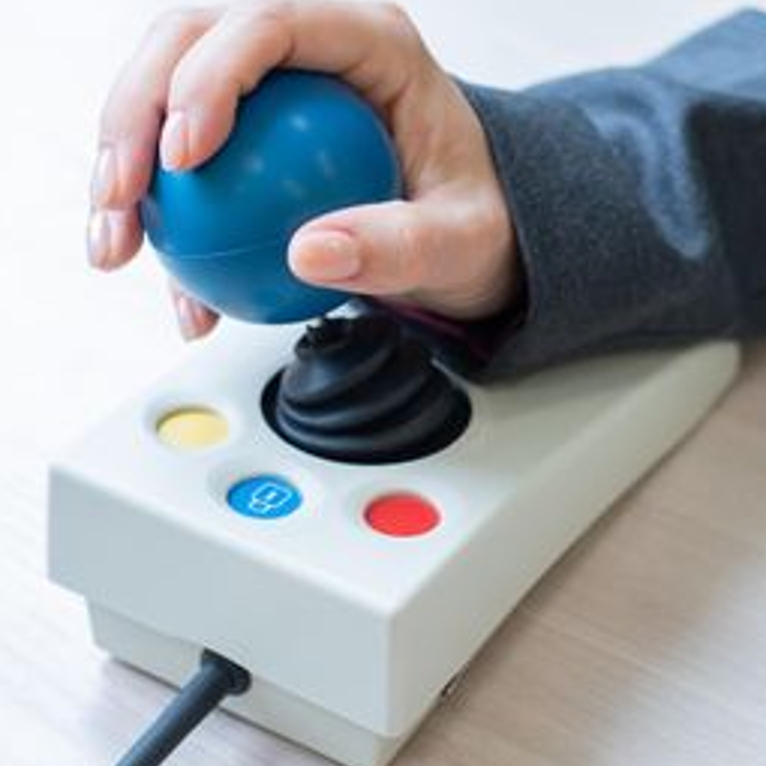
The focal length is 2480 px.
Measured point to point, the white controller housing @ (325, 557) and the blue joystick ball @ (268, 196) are 96 millimetres apart.
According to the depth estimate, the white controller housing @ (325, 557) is 648 millimetres from the camera.
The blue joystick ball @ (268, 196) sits 649 millimetres from the camera.
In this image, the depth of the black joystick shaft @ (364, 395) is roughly 691 millimetres.
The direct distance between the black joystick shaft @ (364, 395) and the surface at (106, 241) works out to 83 millimetres.
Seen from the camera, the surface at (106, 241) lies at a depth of 683 millimetres.
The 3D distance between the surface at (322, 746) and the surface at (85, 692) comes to 68 millimetres.
